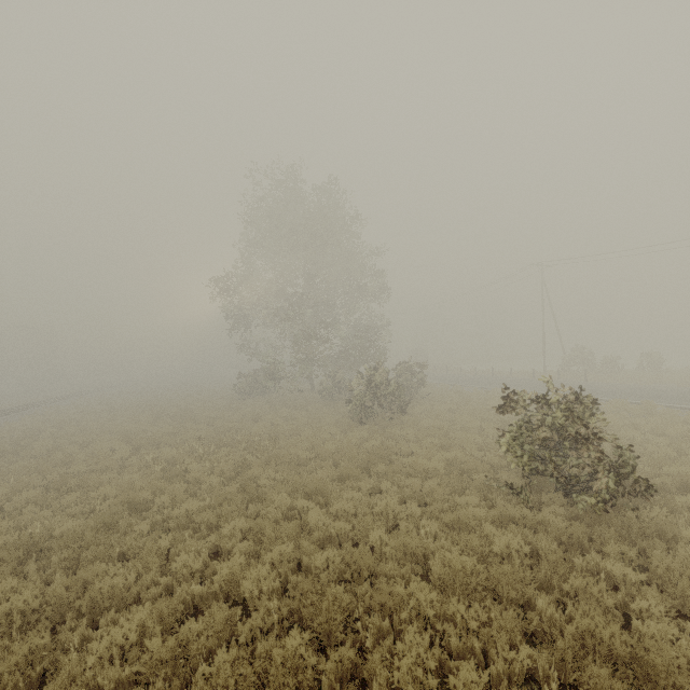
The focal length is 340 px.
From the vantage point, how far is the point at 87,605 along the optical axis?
217 inches

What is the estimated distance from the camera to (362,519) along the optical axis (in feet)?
26.7

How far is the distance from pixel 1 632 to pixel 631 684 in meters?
8.71

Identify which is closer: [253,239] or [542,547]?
[542,547]

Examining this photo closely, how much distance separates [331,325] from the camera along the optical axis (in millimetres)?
27828

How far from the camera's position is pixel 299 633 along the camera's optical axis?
4824mm

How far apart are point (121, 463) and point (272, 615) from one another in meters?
11.4

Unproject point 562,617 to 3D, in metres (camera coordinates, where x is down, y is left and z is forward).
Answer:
(3.66, -2.92, 4.64)

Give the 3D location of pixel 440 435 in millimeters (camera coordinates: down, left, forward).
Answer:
(3706, -3928, 14203)

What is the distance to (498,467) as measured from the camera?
34.7 ft

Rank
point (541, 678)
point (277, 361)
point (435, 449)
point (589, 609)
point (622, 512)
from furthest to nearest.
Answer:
1. point (277, 361)
2. point (435, 449)
3. point (622, 512)
4. point (589, 609)
5. point (541, 678)

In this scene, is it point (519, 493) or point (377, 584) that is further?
point (519, 493)

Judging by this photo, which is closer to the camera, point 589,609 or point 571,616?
point 571,616

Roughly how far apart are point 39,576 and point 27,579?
0.56 ft

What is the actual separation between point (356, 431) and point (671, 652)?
1164 centimetres

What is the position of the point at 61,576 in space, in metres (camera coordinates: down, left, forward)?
(4.21, 5.15, 6.28)

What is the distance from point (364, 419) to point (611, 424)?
10.8 metres

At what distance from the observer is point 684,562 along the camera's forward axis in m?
5.72

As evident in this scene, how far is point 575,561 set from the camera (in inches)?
236

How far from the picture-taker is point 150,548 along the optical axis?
6.77 metres

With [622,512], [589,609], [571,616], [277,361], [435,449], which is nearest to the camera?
[571,616]

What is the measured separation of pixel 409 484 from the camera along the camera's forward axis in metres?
9.95
